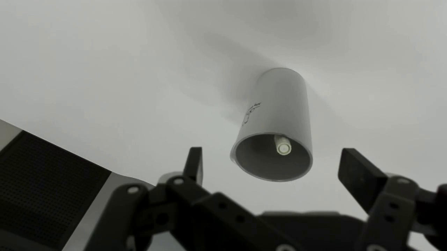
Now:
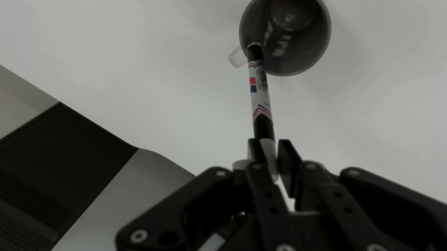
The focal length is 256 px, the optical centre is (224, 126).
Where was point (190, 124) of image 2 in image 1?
[169, 163]
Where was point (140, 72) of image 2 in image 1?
[118, 125]
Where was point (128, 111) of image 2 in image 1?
[110, 150]
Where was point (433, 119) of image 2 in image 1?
hidden
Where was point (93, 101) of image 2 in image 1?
[75, 141]
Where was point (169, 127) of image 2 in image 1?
[150, 163]
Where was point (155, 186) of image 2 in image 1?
hidden
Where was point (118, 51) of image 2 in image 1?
[96, 108]
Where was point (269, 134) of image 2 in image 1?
moved
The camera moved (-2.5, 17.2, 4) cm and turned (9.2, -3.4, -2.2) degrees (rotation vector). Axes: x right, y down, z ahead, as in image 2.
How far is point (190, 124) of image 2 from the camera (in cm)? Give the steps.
Match in image 1: (169, 163)
Lens distortion: small
Corrected for the turn = (169, 163) rotated by (-9.2, 3.4, 2.2) degrees = (181, 204)
Shift in y = 204 - 124 = 80 px
Pixels from centre = 204 - 126 = 78 px
Depth = (focal length · move down - pixels from centre · move ahead) / shift = (256 · 17.2 - 78 · 4) / 80 = (4403.2 - 312) / 80 = 4091.2 / 80 = 51.1 cm
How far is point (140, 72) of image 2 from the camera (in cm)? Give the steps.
Match in image 1: (118, 125)
Lens distortion: small
Corrected for the turn = (118, 125) rotated by (-9.2, 3.4, 2.2) degrees = (134, 162)
Shift in y = 162 - 72 = 90 px
Pixels from centre = 162 - 126 = 36 px
Depth = (focal length · move down - pixels from centre · move ahead) / shift = (256 · 17.2 - 36 · 4) / 90 = (4403.2 - 144) / 90 = 4259.2 / 90 = 47.3 cm
